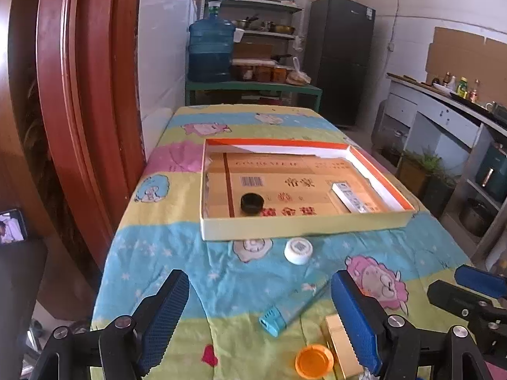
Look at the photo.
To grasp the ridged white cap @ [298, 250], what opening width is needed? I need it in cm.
3.0
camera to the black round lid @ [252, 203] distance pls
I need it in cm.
30.8
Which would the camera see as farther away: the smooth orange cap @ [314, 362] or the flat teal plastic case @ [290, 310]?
flat teal plastic case
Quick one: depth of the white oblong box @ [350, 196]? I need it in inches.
13.5
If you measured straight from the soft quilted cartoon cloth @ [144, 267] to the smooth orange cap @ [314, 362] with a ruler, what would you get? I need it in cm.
18.7
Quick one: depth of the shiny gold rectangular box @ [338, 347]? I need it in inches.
6.4
